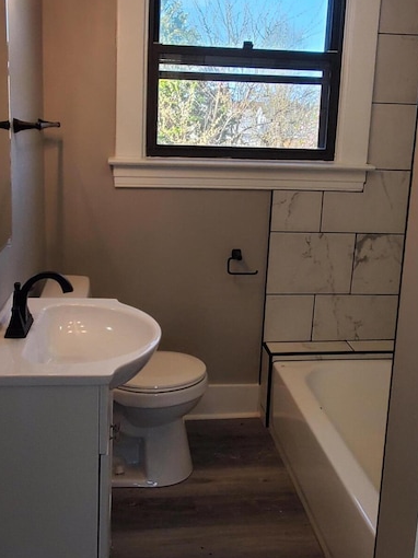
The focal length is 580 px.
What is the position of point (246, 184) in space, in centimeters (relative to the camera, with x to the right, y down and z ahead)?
(17, -44, 268)

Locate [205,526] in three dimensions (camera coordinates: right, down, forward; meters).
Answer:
(-0.01, 0.89, 2.17)

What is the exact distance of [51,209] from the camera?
260 centimetres

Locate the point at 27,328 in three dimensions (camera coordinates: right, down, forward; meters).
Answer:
(-0.49, 0.13, 1.59)

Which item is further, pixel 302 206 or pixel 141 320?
pixel 302 206

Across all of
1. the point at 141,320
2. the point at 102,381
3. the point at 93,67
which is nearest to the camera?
the point at 102,381

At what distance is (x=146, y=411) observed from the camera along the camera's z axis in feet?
7.36

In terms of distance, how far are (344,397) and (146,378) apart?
3.25ft

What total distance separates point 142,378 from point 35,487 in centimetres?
88

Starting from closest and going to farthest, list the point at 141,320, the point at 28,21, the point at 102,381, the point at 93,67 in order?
the point at 102,381
the point at 141,320
the point at 28,21
the point at 93,67

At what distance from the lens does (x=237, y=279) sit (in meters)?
2.82

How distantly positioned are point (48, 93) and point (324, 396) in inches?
71.7

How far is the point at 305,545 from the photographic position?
2100mm

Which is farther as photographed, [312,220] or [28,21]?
[312,220]

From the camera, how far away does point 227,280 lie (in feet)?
9.23

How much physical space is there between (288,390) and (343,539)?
0.74 meters

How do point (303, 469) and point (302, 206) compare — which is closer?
point (303, 469)

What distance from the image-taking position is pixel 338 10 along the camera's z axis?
8.49ft

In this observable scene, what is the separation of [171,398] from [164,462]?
0.32 meters

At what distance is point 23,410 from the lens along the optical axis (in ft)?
4.48

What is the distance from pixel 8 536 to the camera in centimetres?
143

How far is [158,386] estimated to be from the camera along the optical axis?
2230 mm

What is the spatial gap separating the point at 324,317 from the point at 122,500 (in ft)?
4.20
